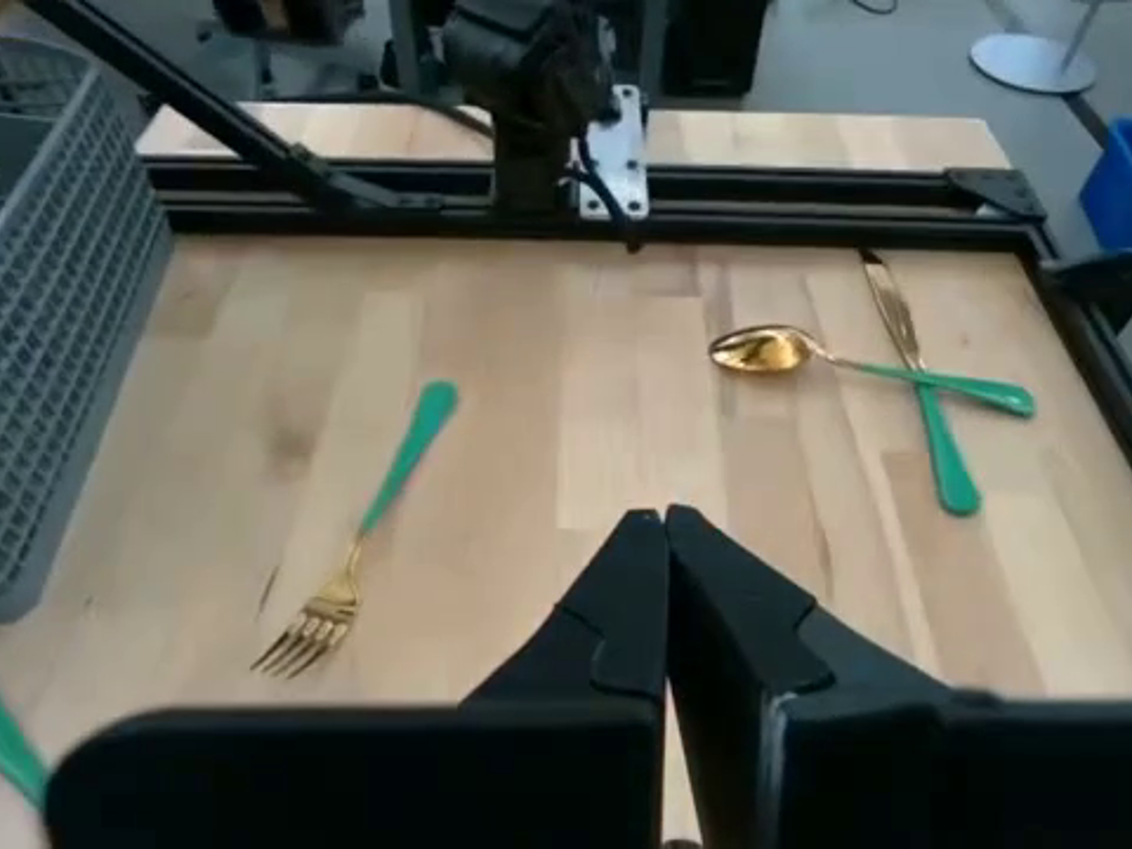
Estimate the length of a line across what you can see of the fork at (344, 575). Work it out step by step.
Actual size: about 18.5 cm
Opposite edges: (283, 674), (457, 396)
Size in pixels = sqrt((457 - 283)^2 + (674 - 396)^2) = 328 px
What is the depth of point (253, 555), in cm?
40.4
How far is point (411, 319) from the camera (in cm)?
52.0
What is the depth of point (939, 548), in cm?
41.3
